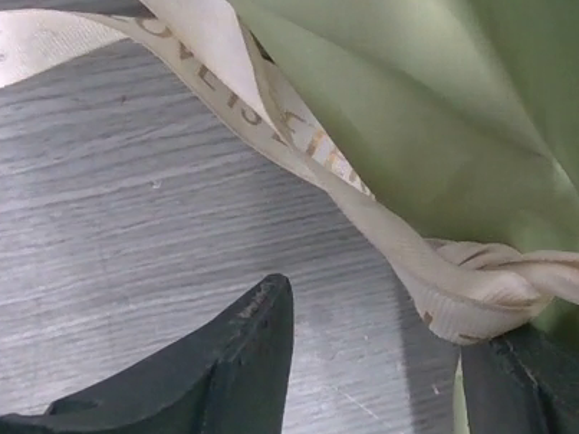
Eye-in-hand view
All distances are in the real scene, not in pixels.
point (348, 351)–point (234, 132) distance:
7.8 cm
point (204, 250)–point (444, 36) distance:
10.4 cm
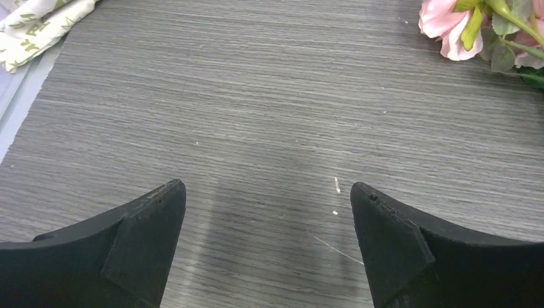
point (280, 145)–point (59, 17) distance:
22.1 cm
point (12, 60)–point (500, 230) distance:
39.4 cm
